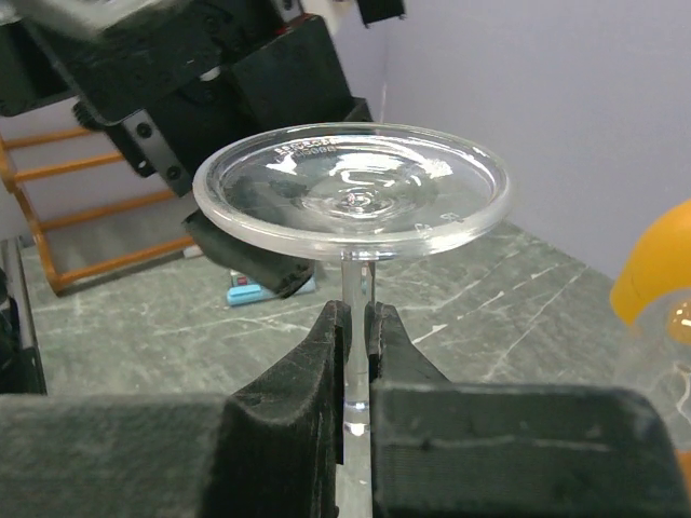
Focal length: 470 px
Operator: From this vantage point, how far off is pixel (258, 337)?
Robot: 23.4 in
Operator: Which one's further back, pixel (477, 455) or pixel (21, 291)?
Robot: pixel (21, 291)
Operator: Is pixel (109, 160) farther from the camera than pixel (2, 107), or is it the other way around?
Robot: pixel (109, 160)
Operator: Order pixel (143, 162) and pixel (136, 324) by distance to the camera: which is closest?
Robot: pixel (143, 162)
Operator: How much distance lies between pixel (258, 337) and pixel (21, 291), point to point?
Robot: 13.6 in
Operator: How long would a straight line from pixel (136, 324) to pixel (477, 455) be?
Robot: 25.6 in
